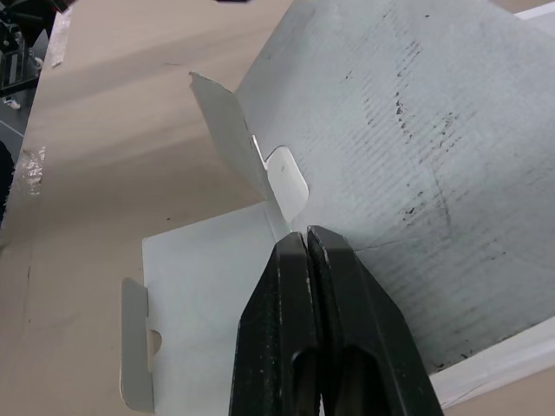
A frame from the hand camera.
Which one is more distant from the lens: the surface at x=127, y=221 or the surface at x=14, y=343? Return JSON. Answer: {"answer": "surface at x=127, y=221"}
How far from the camera would you say the surface at x=415, y=112 is in m? Return JSON. Answer: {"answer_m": 0.091}
Could you figure out which of the surface at x=59, y=122 and the surface at x=296, y=46 is farther away? Return JSON. Answer: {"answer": "surface at x=59, y=122"}
